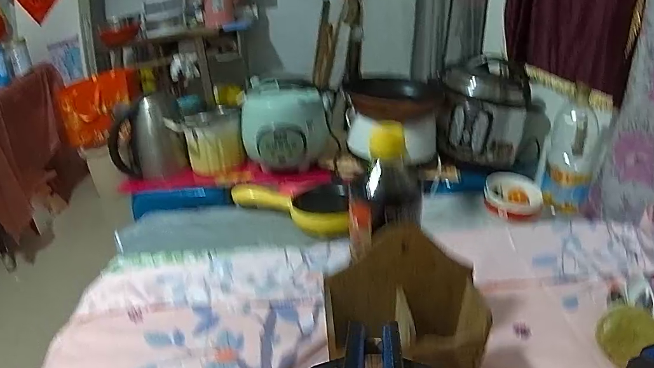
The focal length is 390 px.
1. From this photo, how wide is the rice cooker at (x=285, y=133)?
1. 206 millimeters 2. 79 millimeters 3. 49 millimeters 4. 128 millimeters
1. 206 millimeters
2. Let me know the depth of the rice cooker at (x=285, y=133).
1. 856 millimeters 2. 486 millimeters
1. 856 millimeters
